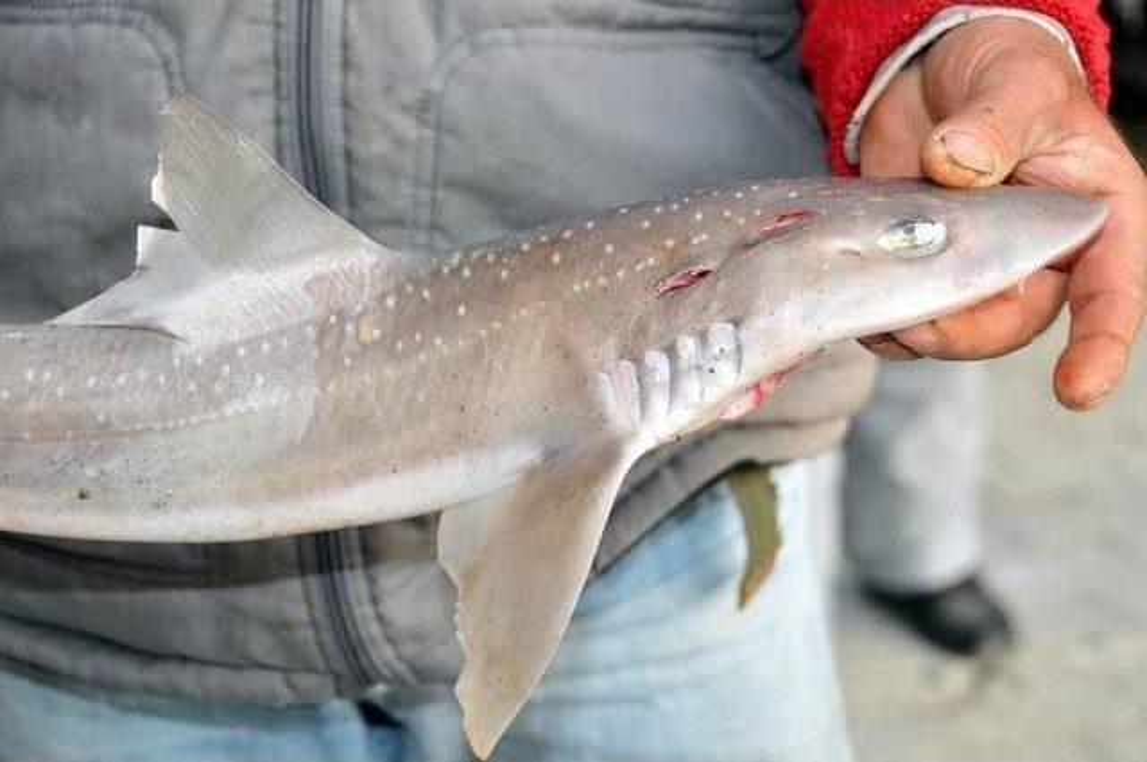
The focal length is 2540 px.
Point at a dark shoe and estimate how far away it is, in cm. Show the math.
Location: (950, 617)
Edges: (864, 594), (1013, 632)
Apparent span = √((1013 − 864)² + (632 − 594)²) = 154 px
Real span ≈ 22.0 cm
Distance = focal length × real span ÷ apparent span = 2540 × 22.0 ÷ 154 = 362.9 cm
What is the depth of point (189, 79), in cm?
194.1
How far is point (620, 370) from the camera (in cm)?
176.9
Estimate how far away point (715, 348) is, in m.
1.747
